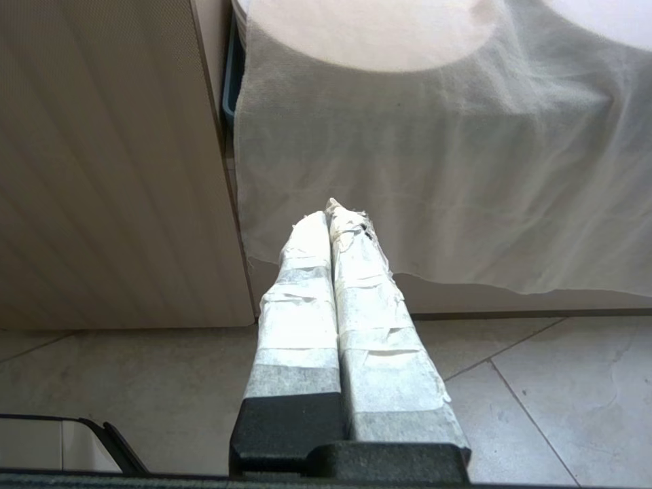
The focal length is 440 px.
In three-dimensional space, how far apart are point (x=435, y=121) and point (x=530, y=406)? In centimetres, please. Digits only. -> 51.6
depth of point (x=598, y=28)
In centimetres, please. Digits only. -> 37.8
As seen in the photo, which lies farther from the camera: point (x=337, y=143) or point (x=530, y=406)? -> point (x=530, y=406)
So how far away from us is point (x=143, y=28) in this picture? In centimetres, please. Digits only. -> 25.9
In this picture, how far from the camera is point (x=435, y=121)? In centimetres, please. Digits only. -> 36.3
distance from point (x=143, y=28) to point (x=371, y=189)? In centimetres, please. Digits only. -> 23.8
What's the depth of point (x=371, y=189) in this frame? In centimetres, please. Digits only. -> 42.1
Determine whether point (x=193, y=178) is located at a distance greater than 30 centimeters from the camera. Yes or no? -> Yes.
